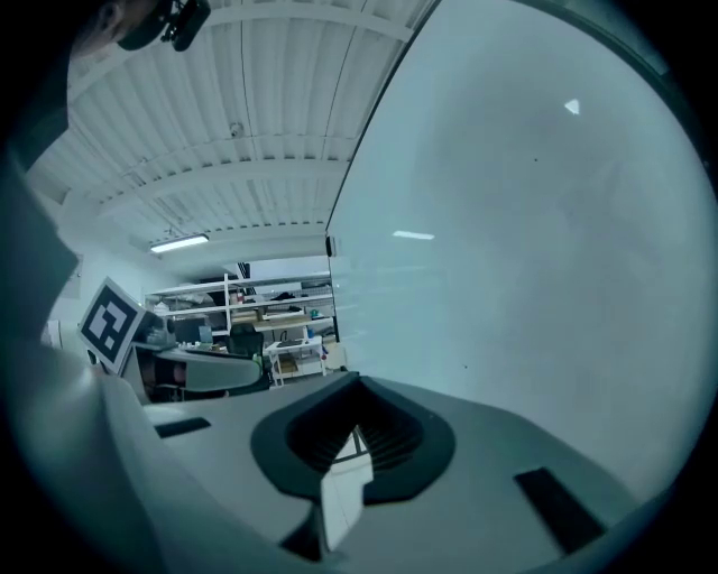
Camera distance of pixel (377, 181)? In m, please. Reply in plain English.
Pixel (377, 181) appears at a camera distance of 0.39 metres.
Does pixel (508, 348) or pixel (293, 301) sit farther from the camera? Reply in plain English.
Comparing how far pixel (508, 348) and pixel (293, 301) are from the camera, the farther is pixel (293, 301).
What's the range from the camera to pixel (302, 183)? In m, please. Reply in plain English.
From the lens, pixel (302, 183) is about 2.10 metres away.
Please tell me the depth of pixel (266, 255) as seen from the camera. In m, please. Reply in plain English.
Judging by eye, pixel (266, 255) is 3.10 metres from the camera.
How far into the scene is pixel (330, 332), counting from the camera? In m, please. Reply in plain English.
Looking through the camera, pixel (330, 332) is about 3.04 metres away.
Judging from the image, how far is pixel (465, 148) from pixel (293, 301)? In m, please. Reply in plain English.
The real-world distance between pixel (465, 148) and pixel (293, 301) is approximately 2.97 metres.
